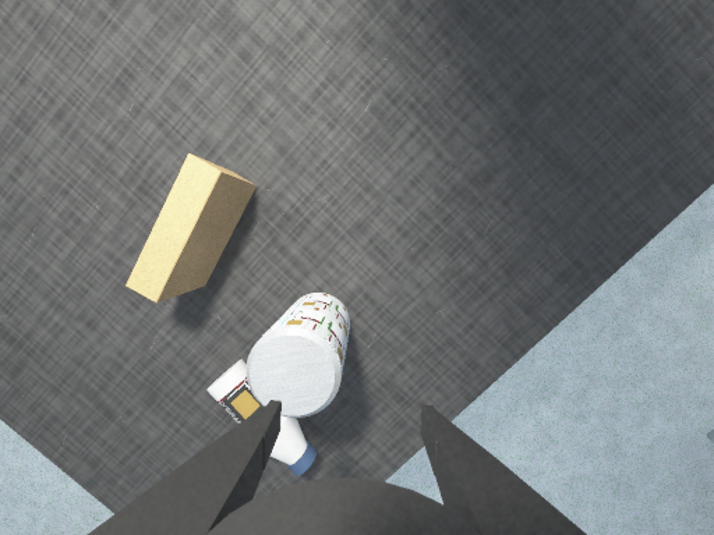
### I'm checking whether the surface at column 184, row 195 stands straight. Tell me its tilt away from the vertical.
90°

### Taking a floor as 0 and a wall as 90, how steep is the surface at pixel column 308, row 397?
0°

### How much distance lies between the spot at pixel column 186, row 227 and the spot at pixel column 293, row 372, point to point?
14.1 centimetres

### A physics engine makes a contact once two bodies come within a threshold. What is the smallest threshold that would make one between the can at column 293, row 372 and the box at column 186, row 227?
9.1 centimetres

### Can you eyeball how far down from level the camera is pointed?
83°

